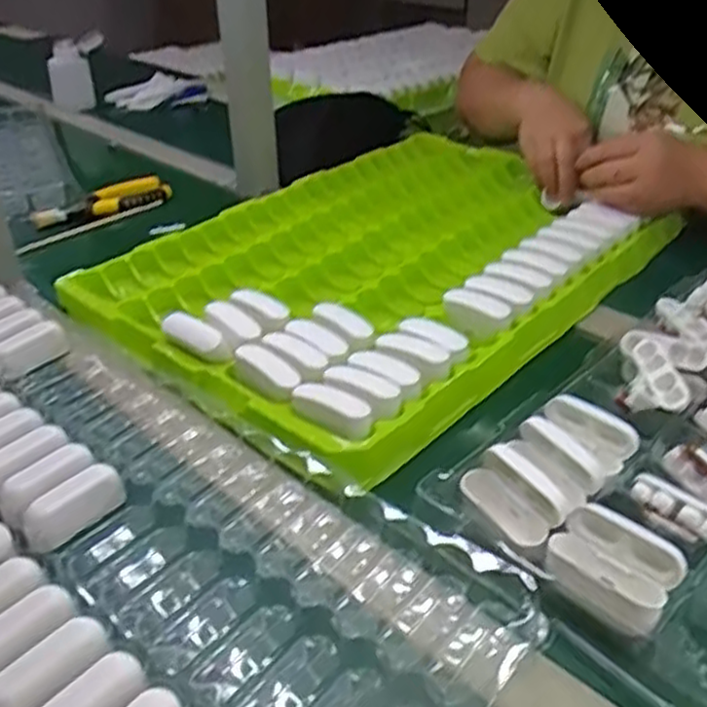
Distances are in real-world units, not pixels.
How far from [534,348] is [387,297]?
144 millimetres

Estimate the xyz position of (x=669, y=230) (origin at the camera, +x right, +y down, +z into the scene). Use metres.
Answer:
(0.332, -0.130, 0.762)

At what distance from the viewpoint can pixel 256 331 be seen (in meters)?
0.589

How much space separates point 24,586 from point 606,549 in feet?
1.049

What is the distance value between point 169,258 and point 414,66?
2.352 feet

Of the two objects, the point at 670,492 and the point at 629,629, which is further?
the point at 670,492

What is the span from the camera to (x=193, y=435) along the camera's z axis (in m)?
0.524

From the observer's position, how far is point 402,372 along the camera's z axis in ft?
1.782

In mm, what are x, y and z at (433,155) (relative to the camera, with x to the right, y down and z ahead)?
(105, -258, 944)

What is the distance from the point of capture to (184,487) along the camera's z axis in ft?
1.578

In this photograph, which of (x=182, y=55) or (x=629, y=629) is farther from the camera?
(x=182, y=55)

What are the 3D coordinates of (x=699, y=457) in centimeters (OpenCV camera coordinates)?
(22.7, 6.8, 47.4)

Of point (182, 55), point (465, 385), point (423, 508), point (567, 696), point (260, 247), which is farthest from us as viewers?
point (182, 55)

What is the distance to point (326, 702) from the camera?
0.362 meters

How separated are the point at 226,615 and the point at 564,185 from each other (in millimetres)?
607

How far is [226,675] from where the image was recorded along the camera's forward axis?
0.372m

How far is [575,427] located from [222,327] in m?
0.281

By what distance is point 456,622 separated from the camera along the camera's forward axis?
39.9 centimetres

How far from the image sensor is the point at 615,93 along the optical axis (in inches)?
33.08

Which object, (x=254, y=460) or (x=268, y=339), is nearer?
(x=254, y=460)

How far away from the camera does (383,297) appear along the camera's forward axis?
670mm

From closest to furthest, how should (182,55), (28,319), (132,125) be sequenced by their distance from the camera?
(28,319)
(132,125)
(182,55)

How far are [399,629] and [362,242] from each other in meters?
0.438
